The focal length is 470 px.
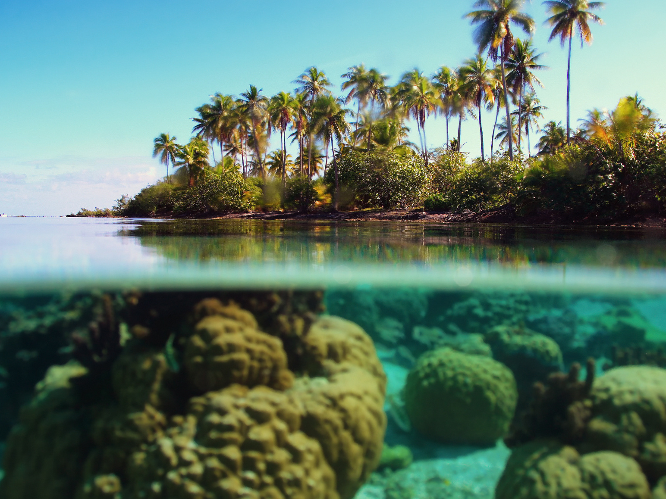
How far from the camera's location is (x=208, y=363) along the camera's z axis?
3.20 meters

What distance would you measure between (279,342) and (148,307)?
98 centimetres

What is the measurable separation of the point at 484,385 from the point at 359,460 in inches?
48.3

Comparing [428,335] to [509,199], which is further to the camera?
[509,199]

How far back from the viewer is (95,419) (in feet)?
10.4

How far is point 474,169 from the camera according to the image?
27.0 m

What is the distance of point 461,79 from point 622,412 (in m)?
41.3

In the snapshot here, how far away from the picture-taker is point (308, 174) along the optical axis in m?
48.5

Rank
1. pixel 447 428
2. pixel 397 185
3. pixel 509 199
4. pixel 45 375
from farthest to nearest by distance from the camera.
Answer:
pixel 397 185 > pixel 509 199 > pixel 447 428 > pixel 45 375

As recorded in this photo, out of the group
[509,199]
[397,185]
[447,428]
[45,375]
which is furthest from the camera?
[397,185]

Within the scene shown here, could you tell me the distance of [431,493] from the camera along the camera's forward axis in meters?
3.49

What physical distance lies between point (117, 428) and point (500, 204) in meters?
25.3

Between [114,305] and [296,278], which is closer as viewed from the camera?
[114,305]

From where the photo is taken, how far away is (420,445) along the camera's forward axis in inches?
146

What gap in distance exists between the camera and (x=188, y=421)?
306cm

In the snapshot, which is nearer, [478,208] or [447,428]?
[447,428]

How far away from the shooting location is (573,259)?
6113 millimetres

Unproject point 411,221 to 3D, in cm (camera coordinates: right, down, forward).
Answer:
(457, -163, 2726)

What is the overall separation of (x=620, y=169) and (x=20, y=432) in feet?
74.0

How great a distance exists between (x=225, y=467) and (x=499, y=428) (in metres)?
2.17

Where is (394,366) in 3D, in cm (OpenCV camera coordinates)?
(49, 93, 376)

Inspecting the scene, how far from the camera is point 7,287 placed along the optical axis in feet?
12.5

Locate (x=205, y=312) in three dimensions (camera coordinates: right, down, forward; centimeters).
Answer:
(-91, 45, 341)
